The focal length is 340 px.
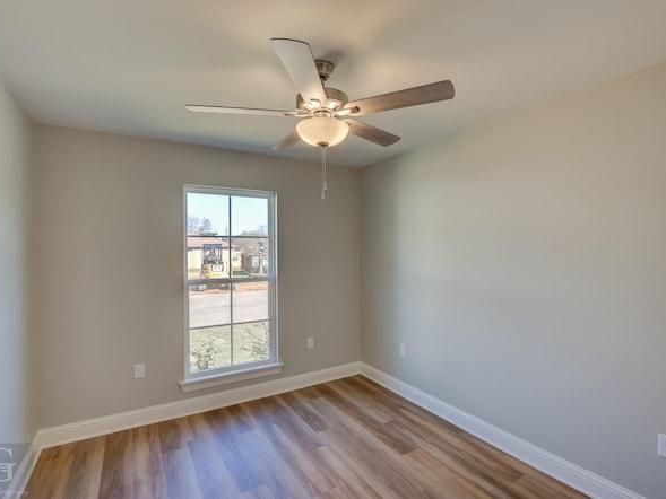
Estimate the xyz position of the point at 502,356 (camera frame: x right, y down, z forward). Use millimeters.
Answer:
(1193, 752, 2416)

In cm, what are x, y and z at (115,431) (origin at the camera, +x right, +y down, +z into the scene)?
(-166, 140, 260)

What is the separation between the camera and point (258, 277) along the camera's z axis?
10.8 feet

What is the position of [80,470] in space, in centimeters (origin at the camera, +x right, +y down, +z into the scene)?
(-160, 140, 215)

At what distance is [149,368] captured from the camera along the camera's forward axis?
2.76 m

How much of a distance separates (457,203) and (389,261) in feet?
3.13

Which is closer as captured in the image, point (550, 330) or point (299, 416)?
point (550, 330)

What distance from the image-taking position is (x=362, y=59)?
1.65 meters

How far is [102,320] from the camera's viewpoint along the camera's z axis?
2600 millimetres

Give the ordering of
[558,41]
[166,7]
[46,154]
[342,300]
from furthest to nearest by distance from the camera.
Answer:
[342,300], [46,154], [558,41], [166,7]

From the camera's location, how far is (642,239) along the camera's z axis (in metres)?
1.77

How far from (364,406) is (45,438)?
2.40m

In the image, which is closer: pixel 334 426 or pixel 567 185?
pixel 567 185

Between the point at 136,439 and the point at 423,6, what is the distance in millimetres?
3180

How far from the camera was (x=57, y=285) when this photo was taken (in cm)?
245

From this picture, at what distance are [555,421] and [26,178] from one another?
3.71 m

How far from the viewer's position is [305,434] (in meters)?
2.60

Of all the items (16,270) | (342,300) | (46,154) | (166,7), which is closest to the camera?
(166,7)

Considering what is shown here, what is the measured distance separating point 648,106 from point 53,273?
3.78 meters

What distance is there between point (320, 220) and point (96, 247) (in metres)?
1.97

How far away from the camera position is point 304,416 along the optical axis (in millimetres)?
2875

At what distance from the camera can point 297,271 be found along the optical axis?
11.4 feet
